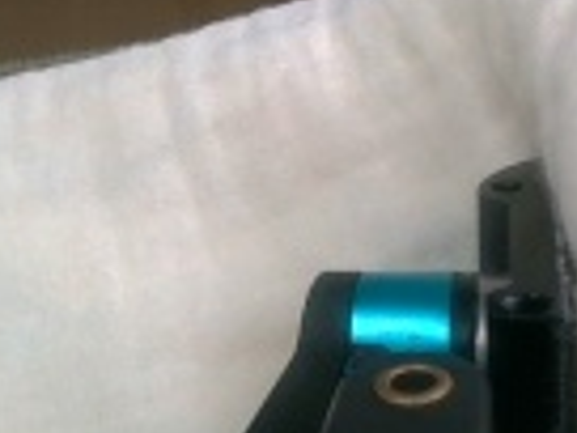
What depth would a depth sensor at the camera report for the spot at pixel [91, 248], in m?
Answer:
Roughly 0.170 m.
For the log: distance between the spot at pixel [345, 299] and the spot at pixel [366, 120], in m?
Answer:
The distance is about 0.081 m.
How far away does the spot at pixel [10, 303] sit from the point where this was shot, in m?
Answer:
It's about 0.166 m away.
